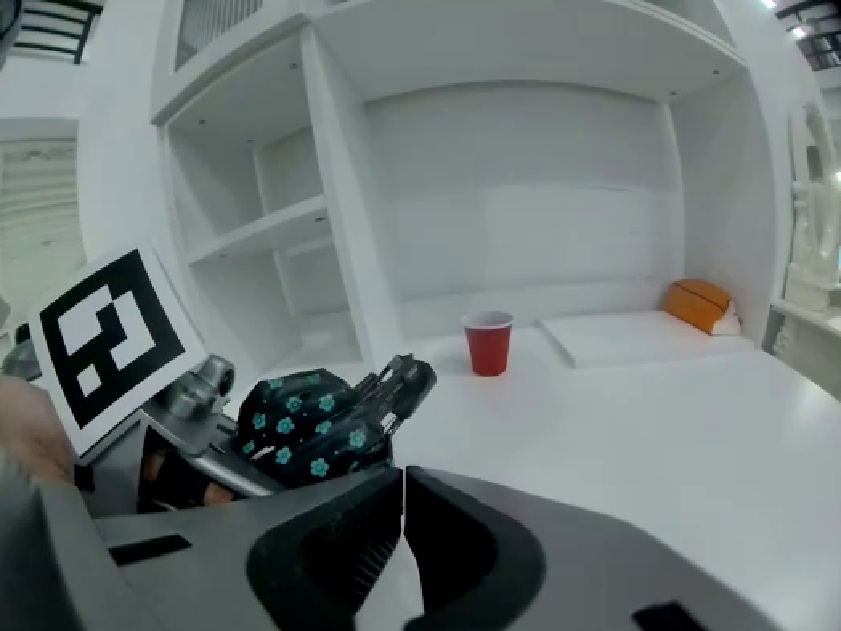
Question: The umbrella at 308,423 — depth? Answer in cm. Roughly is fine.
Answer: 10

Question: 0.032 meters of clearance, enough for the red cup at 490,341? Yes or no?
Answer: No.

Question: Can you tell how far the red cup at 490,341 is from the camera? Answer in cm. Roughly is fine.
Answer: 31

